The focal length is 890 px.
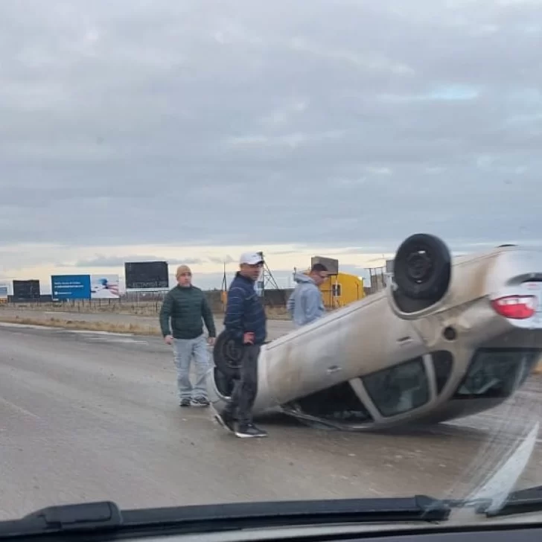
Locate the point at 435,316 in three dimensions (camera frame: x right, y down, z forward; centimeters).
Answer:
(133, 37, 717)

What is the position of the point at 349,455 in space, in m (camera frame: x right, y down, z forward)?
(0.67, 1.57, 7.56)

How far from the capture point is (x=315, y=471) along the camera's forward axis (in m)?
6.98

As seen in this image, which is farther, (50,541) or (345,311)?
(345,311)

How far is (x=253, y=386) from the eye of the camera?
28.4 ft

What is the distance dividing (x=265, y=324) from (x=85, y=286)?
68.1 meters

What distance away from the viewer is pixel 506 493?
347 cm

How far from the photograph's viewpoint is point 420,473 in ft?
22.0

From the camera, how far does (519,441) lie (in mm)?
5145

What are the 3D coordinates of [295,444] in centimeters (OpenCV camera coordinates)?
(22, 160, 816)

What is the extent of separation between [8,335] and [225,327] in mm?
22376

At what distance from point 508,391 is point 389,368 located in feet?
3.48

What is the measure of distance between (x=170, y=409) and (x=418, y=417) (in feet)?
11.8

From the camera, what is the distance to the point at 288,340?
8.52m

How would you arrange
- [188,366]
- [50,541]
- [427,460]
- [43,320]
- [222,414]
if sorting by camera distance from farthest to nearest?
[43,320] > [188,366] > [222,414] > [427,460] > [50,541]

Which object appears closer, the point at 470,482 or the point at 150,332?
the point at 470,482

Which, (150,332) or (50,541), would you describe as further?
(150,332)

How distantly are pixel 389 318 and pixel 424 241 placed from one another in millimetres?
869

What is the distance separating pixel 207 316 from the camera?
1105 centimetres

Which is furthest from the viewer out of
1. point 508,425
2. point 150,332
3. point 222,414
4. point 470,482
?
point 150,332

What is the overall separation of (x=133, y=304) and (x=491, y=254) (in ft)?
230

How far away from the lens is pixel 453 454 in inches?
284

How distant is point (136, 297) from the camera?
78875mm
